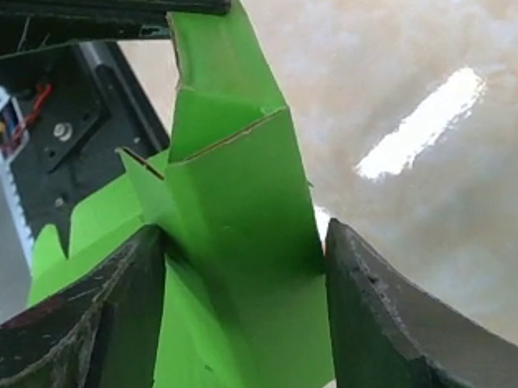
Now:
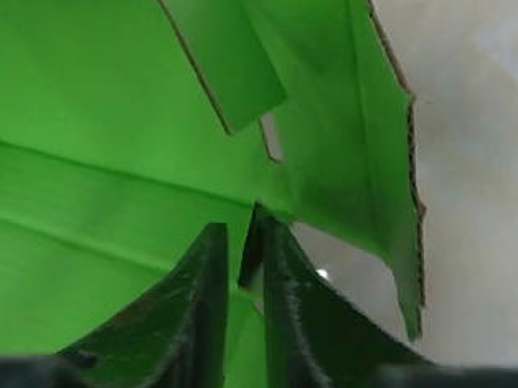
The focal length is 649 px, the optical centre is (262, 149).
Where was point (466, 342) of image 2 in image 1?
out of view
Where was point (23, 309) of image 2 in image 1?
hidden
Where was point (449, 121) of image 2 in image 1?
out of view
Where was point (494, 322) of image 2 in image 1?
out of view
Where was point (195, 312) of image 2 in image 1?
on the gripper
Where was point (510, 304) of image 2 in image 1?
out of view
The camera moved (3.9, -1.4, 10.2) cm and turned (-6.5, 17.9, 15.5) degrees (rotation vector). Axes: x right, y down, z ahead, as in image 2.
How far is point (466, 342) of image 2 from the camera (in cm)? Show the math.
In image 1: out of view, so can't triangulate
Estimated depth: about 17.5 cm
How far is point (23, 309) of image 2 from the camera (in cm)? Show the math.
In image 1: hidden, so can't triangulate
Estimated depth: about 18.7 cm
